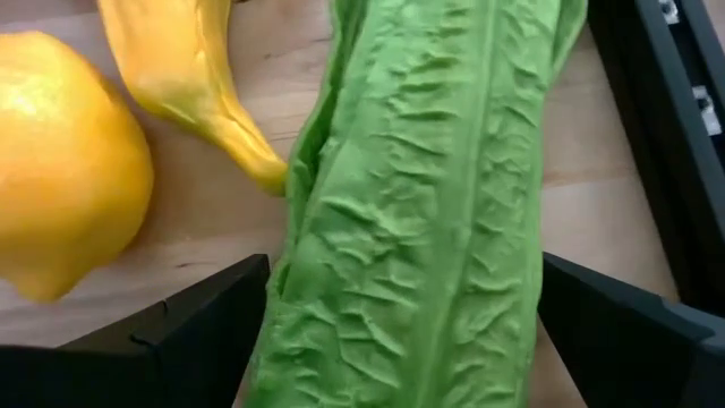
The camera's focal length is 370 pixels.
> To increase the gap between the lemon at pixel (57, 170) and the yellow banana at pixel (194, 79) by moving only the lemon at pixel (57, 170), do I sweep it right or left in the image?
left
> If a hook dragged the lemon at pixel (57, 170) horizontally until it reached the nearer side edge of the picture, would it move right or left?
left
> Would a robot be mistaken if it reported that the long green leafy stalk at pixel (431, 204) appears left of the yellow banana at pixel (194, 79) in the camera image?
yes
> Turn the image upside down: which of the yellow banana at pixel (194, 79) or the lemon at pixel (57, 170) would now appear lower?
the yellow banana
